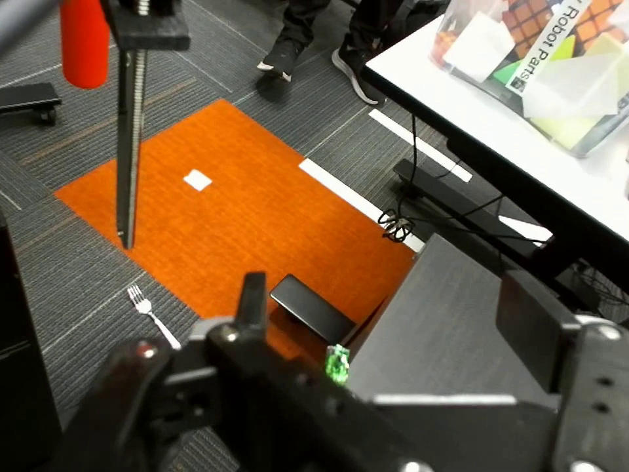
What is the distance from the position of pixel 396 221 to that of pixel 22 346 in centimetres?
107.3

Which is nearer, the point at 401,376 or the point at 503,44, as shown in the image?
the point at 401,376

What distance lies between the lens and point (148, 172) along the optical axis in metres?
1.218

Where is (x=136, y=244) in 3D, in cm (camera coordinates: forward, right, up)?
(108.5, -40.9, -1.9)

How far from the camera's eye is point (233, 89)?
1.534m

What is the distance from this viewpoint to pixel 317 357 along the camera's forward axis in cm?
106.6

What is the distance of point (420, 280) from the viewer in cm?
26.5

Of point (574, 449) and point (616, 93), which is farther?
point (616, 93)

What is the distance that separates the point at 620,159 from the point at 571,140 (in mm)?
91

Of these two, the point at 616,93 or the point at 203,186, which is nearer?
the point at 616,93

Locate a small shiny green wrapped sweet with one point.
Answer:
(337, 363)

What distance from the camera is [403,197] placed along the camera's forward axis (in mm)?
1450

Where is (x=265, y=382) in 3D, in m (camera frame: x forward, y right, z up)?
(0.092, -0.010, -0.028)

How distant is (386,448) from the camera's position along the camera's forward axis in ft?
0.243

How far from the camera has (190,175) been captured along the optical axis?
1.258m

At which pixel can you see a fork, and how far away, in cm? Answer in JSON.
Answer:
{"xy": [146, 309], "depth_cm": 100.0}

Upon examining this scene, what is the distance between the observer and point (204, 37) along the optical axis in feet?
5.449

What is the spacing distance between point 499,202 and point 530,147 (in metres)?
0.979

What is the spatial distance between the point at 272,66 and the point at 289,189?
0.485m
